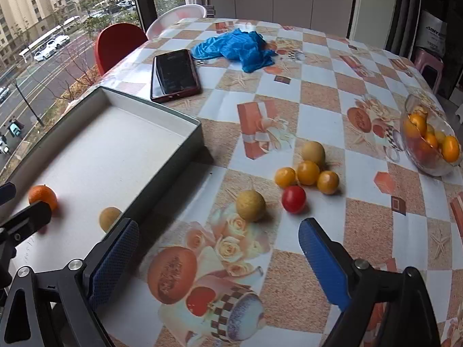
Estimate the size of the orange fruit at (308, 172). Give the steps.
Physical span ≈ 2.3 cm
Endpoints: (308, 160), (308, 185)
Apparent span = 185 - 160 = 25 px
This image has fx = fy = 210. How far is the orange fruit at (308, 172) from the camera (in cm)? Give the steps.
Depth = focal length · physical span / apparent span = 210 · 2.3 / 25 = 19.3 cm
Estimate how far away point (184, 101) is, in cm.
28.9
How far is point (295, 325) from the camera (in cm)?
12.0
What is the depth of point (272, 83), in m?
0.298
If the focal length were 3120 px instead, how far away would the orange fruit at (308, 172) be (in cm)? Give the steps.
Depth = focal length · physical span / apparent span = 3120 · 2.3 / 25 = 287.0 cm
